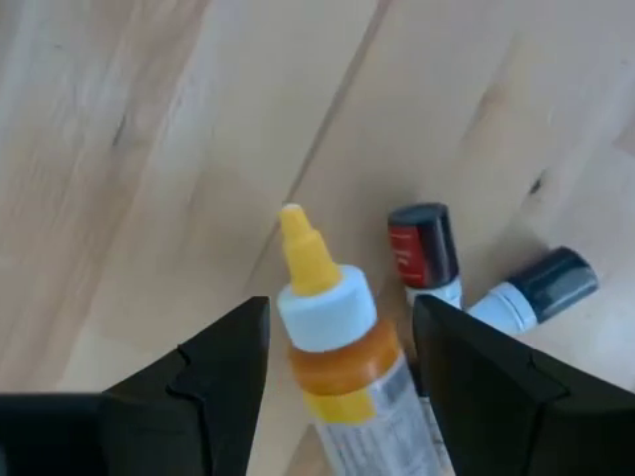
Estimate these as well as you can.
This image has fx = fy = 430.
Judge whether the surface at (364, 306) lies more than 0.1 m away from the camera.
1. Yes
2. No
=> 1
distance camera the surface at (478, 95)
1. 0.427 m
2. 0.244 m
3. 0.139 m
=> 3
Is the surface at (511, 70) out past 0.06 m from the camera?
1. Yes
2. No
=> 1
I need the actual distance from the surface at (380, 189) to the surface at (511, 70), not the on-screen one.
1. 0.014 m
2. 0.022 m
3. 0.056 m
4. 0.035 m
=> 3
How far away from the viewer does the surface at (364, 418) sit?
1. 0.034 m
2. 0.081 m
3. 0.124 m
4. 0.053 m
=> 3
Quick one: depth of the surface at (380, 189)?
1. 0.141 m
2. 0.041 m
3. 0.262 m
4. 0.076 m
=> 1
